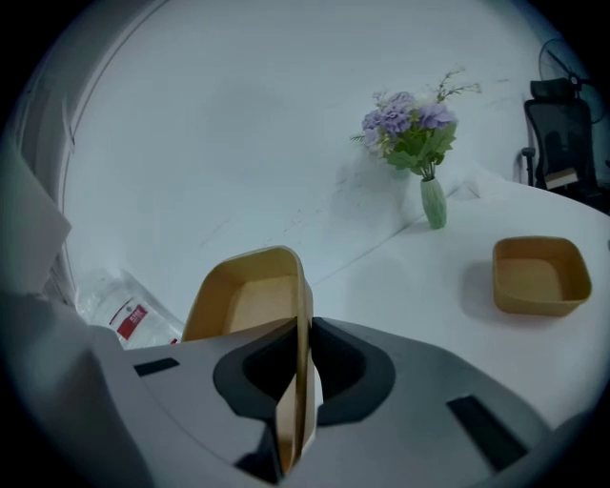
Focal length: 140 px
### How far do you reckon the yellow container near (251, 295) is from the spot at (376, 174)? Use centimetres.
roughly 37.7 cm

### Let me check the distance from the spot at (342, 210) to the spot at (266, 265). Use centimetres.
roughly 27.2 cm

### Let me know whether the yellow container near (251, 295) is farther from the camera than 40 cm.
no

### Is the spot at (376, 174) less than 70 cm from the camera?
yes

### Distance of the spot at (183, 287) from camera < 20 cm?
no

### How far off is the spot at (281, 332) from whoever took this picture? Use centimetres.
roughly 8.2 cm

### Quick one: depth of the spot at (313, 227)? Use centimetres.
roughly 37.1 cm

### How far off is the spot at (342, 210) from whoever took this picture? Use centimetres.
roughly 35.7 cm

